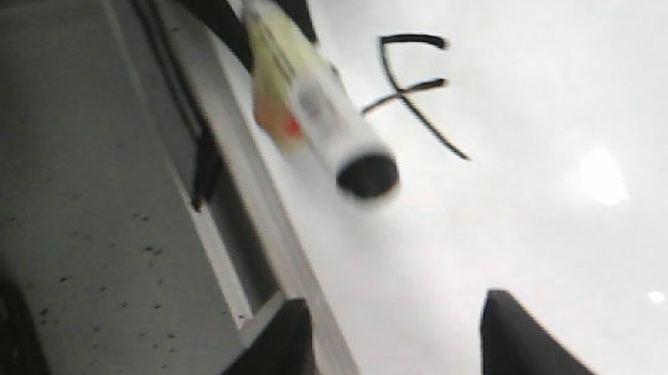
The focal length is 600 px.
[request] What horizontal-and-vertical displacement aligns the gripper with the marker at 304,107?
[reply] 2.6 cm left and 3.1 cm up
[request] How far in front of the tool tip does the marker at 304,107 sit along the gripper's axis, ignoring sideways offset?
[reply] 5.9 cm
